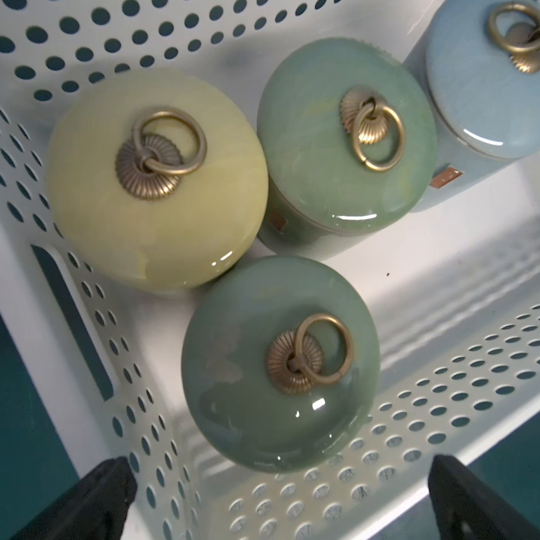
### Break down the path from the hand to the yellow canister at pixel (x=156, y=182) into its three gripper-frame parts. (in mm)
42 millimetres to the left, 70 millimetres up and 44 millimetres forward in the gripper frame.

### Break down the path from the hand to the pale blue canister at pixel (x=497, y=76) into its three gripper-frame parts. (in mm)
92 millimetres to the right, 102 millimetres up and 94 millimetres forward in the gripper frame.

